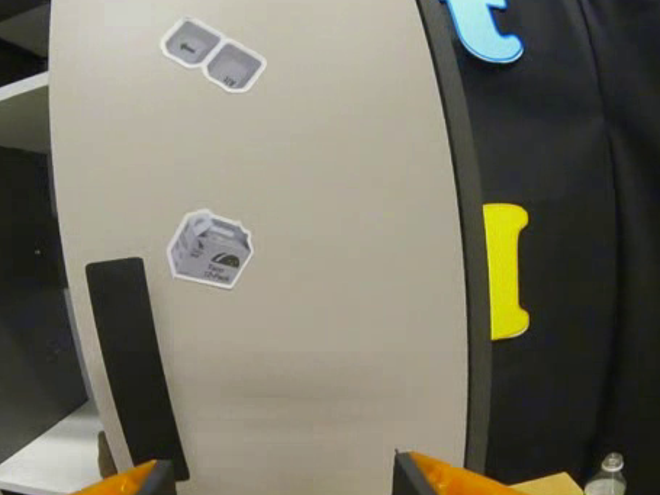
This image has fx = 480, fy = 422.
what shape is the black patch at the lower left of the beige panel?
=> It's a long, narrow rectangle with rounded corners.
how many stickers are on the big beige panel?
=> There are two stickers on the beige panel.
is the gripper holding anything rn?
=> Nothing, it looks empty
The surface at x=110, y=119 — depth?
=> 295 mm
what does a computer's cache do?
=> It keeps frequently used data close at hand so it can be accessed faster.
